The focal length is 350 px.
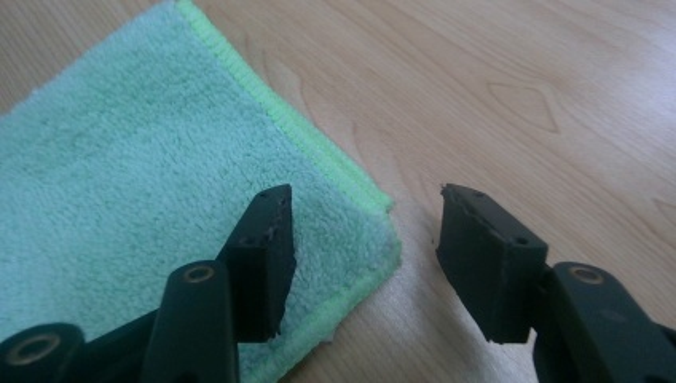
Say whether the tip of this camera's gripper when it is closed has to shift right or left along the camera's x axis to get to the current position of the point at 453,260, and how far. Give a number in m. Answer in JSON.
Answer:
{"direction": "right", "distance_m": 0.020}

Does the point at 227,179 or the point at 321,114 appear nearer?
the point at 227,179

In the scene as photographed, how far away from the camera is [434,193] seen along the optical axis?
11.9cm

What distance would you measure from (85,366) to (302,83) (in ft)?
0.371

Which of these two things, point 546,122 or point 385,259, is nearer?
point 385,259

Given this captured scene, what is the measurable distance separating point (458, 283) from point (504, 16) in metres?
0.127

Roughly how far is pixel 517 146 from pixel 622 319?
0.275ft

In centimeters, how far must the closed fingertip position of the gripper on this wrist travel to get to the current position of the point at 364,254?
2.2

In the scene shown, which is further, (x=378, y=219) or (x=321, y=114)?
(x=321, y=114)

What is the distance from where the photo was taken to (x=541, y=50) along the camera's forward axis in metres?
0.143

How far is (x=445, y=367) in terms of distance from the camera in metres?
0.099

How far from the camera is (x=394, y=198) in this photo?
0.119 m

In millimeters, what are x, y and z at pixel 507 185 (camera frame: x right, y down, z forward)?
(60, -2, 120)

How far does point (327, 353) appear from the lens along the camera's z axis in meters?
0.101

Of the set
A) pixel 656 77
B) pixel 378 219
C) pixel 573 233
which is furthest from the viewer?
pixel 656 77

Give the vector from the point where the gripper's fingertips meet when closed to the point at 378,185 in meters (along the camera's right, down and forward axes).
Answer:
(0.006, -0.010, 0.009)

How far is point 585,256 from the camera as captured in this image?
110 mm

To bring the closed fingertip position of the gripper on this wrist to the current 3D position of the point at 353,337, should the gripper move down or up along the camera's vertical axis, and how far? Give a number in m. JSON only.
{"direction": "down", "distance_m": 0.035}

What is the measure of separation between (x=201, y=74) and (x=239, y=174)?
4.3 cm

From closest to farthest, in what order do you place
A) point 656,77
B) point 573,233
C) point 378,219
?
point 378,219 → point 573,233 → point 656,77

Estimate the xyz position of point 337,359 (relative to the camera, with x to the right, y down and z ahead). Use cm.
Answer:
(0.0, 4.9, 10.0)

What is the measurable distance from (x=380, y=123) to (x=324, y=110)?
22 millimetres

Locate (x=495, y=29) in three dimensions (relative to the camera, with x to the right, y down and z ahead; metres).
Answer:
(0.068, -0.070, 0.148)

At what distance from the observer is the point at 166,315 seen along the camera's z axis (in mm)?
55

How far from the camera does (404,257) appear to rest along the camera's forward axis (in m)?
0.111

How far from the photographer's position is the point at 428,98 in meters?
0.135

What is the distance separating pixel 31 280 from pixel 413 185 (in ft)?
0.377
